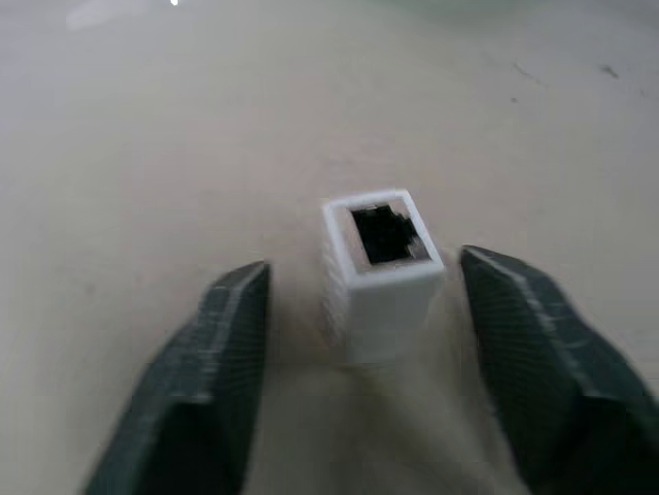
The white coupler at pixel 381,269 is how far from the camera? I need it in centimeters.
7.8 cm
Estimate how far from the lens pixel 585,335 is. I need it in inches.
2.5 in
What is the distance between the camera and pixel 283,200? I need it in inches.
4.9 in
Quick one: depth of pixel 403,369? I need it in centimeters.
9.3 cm
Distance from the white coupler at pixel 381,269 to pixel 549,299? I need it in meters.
0.030 m
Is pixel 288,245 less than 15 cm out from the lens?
yep
